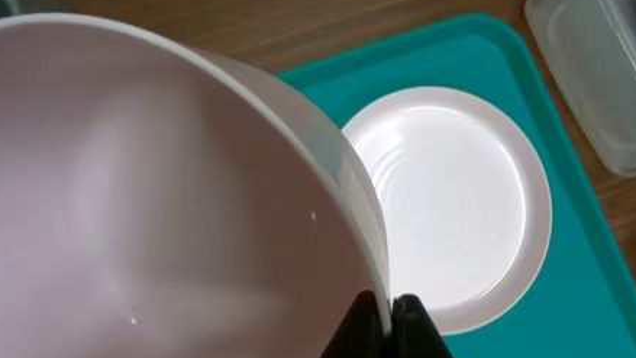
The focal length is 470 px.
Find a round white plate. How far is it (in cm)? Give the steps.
Position in the image: (446, 152)
Opposite edges: (424, 87), (493, 319)
Apparent size = sqrt((493 - 424)^2 + (319 - 87)^2) = 242 px
True size: about 18.4 cm
Depth = focal length * true size / apparent size = 470 * 18.4 / 242 = 35.7 cm
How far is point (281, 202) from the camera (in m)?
0.127
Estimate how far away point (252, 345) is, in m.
0.134
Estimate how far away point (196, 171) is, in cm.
12.9
